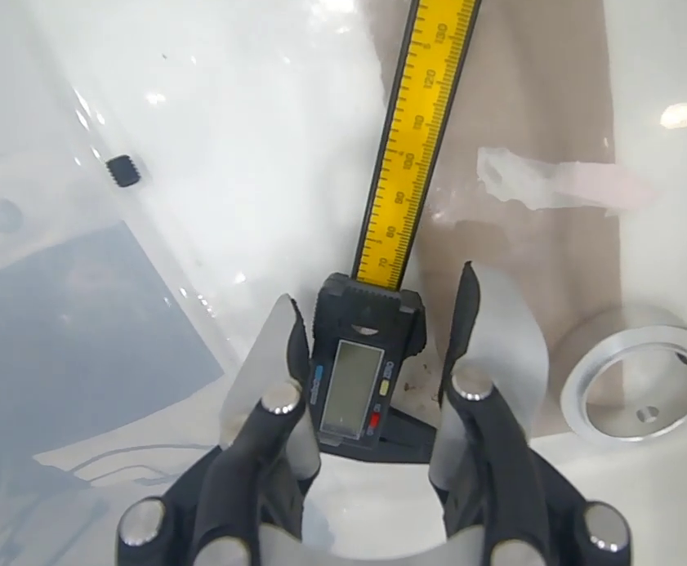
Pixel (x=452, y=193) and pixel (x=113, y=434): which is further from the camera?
Pixel (x=113, y=434)
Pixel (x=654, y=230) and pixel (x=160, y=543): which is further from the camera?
Pixel (x=654, y=230)
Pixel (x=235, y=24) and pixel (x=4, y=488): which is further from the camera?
Pixel (x=4, y=488)
